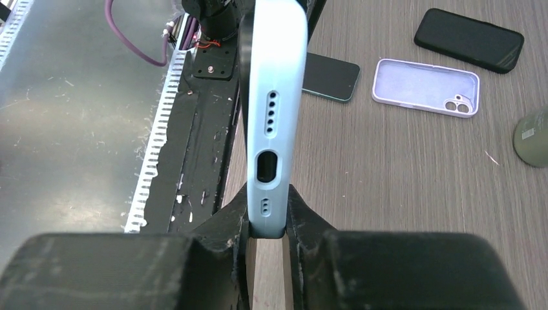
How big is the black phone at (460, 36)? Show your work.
True span ≈ 15.2 cm
Edge pixels: (420, 23), (518, 56)
Apparent span = √((518 − 420)² + (56 − 23)²) = 103 px
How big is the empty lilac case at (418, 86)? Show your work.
True span ≈ 15.4 cm
Edge pixels: (373, 78), (479, 97)
Apparent span = √((479 − 373)² + (97 − 78)²) = 108 px
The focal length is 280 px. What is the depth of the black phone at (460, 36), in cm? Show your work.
Depth = focal length × true span / apparent span = 280 × 15.2 / 103 = 41.3 cm
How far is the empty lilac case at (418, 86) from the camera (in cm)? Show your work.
Depth = focal length × true span / apparent span = 280 × 15.4 / 108 = 39.9 cm
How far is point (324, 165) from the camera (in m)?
0.411
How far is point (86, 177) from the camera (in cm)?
43.9
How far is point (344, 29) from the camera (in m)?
0.479
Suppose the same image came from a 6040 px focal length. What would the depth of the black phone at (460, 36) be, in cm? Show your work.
Depth = focal length × true span / apparent span = 6040 × 15.2 / 103 = 891.3 cm
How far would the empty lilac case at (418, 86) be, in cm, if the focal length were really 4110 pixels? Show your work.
Depth = focal length × true span / apparent span = 4110 × 15.4 / 108 = 586.1 cm
